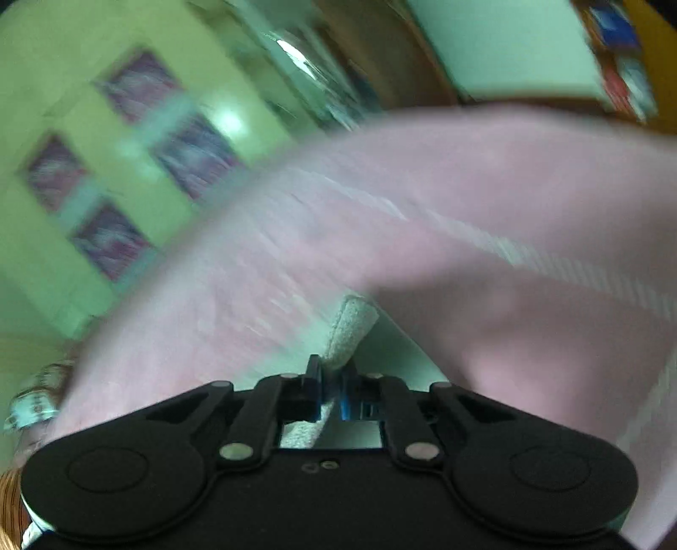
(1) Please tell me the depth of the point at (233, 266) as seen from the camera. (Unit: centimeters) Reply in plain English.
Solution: The camera sees the point at (233, 266) at a depth of 51.6cm.
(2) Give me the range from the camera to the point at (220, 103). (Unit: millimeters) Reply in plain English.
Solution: Looking through the camera, the point at (220, 103) is about 1557mm away.
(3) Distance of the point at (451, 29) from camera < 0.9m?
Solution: no
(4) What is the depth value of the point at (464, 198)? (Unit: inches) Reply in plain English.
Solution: From the viewpoint of this photo, the point at (464, 198) is 10.9in away.
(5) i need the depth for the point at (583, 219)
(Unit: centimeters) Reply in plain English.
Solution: The distance between the lens and the point at (583, 219) is 17.7cm.
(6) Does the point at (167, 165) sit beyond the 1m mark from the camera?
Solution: yes
